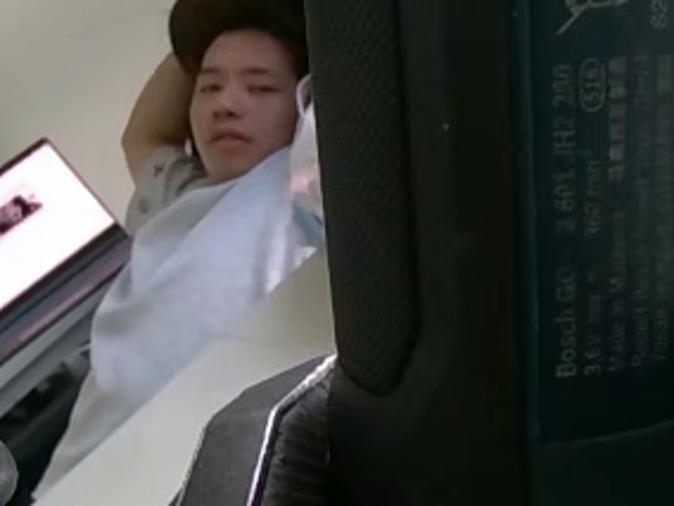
The surface at (x=259, y=134) is it farther from camera than the surface at (x=371, y=421)?
Answer: yes
Which of the surface at (x=27, y=207) and the surface at (x=668, y=143) is the camera farther from? Reply in plain English.
Answer: In this photo, of the surface at (x=27, y=207) and the surface at (x=668, y=143), the more distant one is the surface at (x=27, y=207).
Determine whether the surface at (x=70, y=255) is positioned at a distance of less than 90 in from the camera.
Answer: yes
how far is it the surface at (x=371, y=421) to the surface at (x=27, y=207)
[inches] Reply in plain English.
Answer: The estimated distance from the surface at (x=27, y=207) to the surface at (x=371, y=421) is 57.9 in.
does the camera sit more than 1.5 in from the surface at (x=630, y=96)
Answer: yes
I'd like to know the distance between the surface at (x=630, y=96) and the surface at (x=668, y=143). [inches] Reply in plain English.
Answer: Measured point to point, the surface at (x=630, y=96) and the surface at (x=668, y=143) are 0.2 in apart.
Could you estimate how far the surface at (x=416, y=233) is from the camera in inches? Reply in plain English.
Answer: In this image, the depth of the surface at (x=416, y=233) is roughly 2.6 in.
Find the distance between the surface at (x=70, y=255) and the surface at (x=259, y=134). [inches] Reply in plain English.
Answer: The surface at (x=70, y=255) and the surface at (x=259, y=134) are 21.1 in apart.
